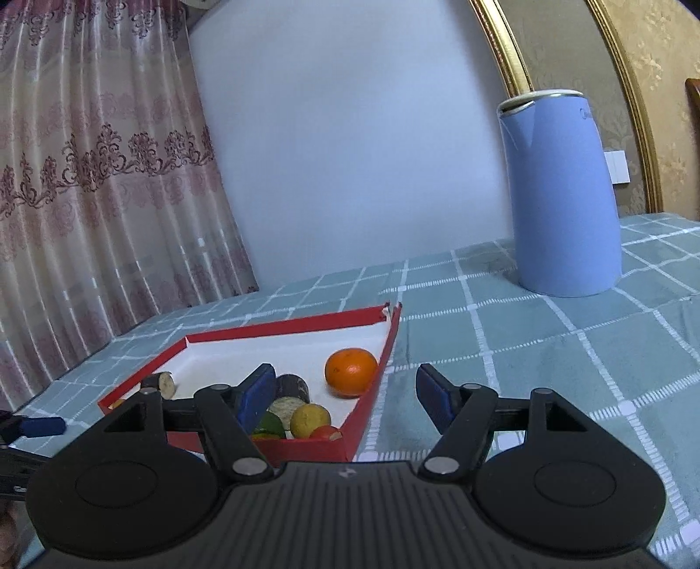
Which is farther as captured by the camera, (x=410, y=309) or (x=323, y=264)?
(x=323, y=264)

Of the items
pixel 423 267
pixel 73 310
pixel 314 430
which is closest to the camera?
pixel 314 430

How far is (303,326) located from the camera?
378 millimetres

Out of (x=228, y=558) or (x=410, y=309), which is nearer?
(x=228, y=558)

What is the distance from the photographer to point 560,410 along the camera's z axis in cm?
7.2

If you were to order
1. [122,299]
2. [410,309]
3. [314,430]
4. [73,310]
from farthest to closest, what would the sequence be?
[122,299] > [73,310] > [410,309] > [314,430]

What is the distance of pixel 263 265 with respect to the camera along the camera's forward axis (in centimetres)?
143.5

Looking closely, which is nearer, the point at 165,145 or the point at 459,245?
the point at 459,245

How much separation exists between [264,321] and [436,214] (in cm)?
71.8

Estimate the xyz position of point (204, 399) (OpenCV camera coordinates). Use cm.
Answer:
(-4.0, 3.1, 8.3)

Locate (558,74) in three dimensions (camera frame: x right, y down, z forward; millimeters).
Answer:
(562, -572, 587)

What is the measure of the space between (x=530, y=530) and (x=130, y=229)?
4.198 ft

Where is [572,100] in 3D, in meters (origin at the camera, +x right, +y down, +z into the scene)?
(0.237, -0.199, 0.239)

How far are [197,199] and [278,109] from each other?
1.739ft

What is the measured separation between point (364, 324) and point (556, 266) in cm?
22.4

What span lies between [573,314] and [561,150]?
168mm

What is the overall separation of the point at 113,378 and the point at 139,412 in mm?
512

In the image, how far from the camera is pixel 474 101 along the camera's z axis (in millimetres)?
812

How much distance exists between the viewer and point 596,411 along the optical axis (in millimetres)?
154

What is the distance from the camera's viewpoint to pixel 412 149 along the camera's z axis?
964mm

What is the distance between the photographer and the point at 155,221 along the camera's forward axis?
1.114m

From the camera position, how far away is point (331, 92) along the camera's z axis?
998 mm

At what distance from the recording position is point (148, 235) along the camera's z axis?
107.3 centimetres
